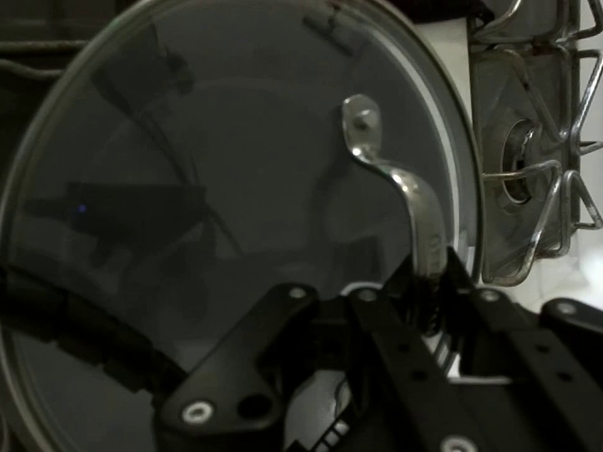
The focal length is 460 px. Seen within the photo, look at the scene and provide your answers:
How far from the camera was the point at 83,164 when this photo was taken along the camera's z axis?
0.530 ft

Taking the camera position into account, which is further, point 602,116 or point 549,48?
point 602,116

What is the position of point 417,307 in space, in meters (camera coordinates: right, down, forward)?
(0.031, 0.022, 0.120)

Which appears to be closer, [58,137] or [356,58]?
[58,137]

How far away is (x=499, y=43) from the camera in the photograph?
1.271ft

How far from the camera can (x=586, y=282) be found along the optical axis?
1.798 feet

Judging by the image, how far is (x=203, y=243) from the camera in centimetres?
18.2

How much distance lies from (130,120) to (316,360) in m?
0.110

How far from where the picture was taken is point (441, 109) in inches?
8.21

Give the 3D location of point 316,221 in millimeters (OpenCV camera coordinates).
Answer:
(6, -2, 196)

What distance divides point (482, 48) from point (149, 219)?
32.9 cm

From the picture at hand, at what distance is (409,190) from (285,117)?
0.066 m

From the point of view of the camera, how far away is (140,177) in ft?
0.556

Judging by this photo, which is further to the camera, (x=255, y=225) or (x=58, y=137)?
(x=255, y=225)

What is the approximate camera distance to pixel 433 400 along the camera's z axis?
78 millimetres

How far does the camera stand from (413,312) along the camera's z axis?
117 millimetres

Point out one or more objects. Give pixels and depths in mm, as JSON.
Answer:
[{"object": "arched metal handle", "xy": [429, 232], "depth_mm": 142}]

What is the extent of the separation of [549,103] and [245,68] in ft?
1.196
